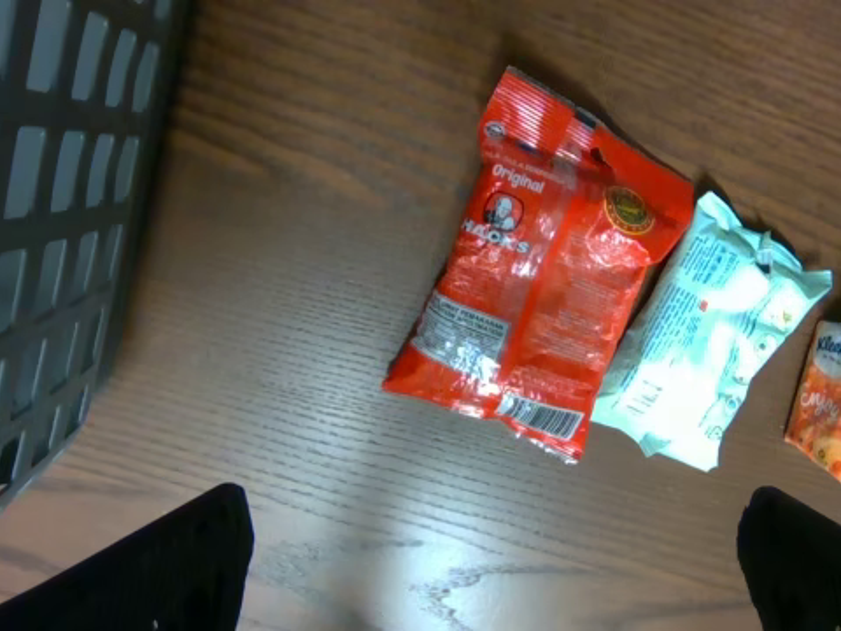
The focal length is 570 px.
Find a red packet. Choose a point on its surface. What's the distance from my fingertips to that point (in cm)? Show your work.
Where the fingertips would meet: pixel (485, 517), depth ≈ 9.5 cm
Red packet: pixel (540, 263), depth ≈ 26.5 cm
Forward = object depth - fingertip depth = 26.5 - 9.5 = 17.0 cm
Right of the fingertips ≈ 2.4 cm
Down from the fingertips ≈ -5.8 cm
Distance = sqrt(forward^2 + right^2 + down^2) = sqrt(17.0^2 + 2.4^2 + (-5.8)^2) = 18.1 cm
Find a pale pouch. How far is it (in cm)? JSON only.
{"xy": [706, 333], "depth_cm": 28.6}
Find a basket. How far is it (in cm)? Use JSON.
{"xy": [32, 211], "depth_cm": 16.7}
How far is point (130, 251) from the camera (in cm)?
26.9
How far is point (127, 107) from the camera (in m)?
0.21
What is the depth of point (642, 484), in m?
0.33
